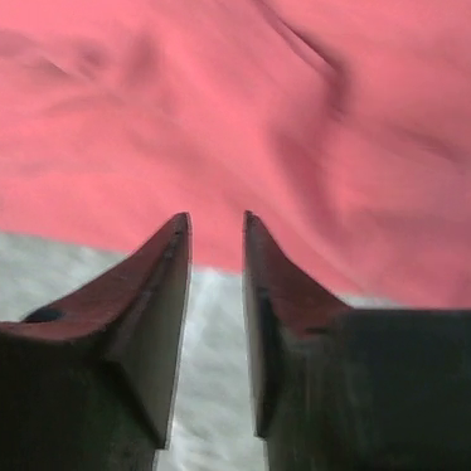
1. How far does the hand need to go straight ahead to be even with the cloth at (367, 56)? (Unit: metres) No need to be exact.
0.10
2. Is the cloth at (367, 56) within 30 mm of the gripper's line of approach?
No
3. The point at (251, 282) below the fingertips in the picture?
Yes
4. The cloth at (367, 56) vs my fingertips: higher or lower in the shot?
Higher
